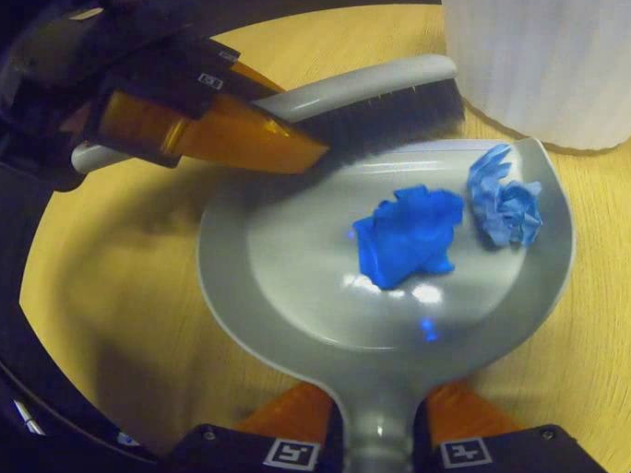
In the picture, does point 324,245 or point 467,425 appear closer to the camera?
point 467,425

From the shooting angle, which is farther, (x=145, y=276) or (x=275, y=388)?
(x=145, y=276)

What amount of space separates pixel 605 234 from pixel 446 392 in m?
0.176

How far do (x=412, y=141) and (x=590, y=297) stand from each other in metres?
0.175

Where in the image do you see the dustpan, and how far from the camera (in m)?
(304, 271), 0.173 m

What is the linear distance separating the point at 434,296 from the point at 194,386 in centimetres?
21.1

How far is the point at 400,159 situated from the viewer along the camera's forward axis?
183 millimetres

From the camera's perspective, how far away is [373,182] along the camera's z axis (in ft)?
0.599

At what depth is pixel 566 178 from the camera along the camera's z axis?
161 mm

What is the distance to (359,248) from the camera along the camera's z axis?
0.164m

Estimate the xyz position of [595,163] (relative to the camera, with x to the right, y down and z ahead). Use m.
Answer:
(0.223, -0.072, 0.154)

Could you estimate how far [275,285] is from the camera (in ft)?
0.571

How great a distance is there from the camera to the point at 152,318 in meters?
0.250

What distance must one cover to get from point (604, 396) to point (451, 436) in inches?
5.81

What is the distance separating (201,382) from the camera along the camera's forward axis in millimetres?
207

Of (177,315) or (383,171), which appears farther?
(177,315)

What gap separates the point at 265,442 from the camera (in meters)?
0.075

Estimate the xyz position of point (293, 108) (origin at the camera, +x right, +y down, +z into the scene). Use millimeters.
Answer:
(-15, -77, 146)
